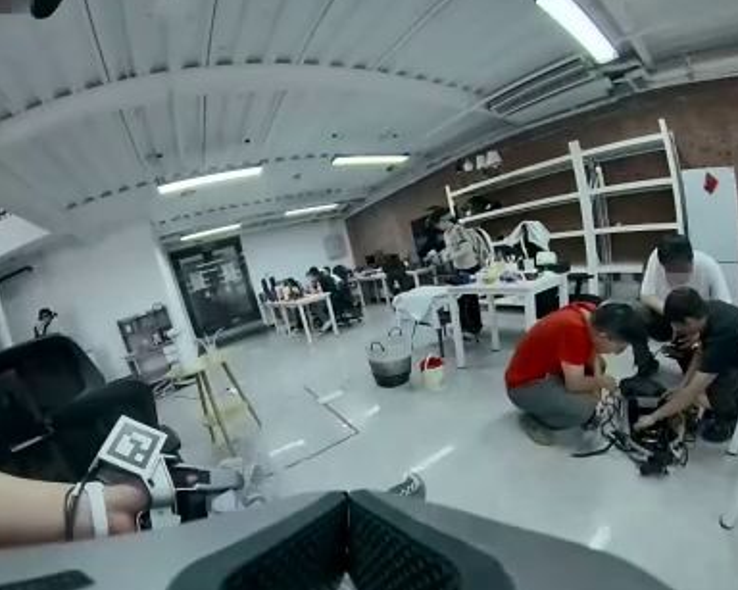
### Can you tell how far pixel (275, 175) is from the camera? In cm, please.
485.5cm

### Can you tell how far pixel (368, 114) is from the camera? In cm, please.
367.4cm

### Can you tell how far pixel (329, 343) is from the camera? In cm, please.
462.4cm

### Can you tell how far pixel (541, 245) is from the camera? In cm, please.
259.6cm

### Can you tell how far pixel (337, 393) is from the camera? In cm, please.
268.3cm

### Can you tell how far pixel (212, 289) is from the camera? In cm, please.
526.3cm

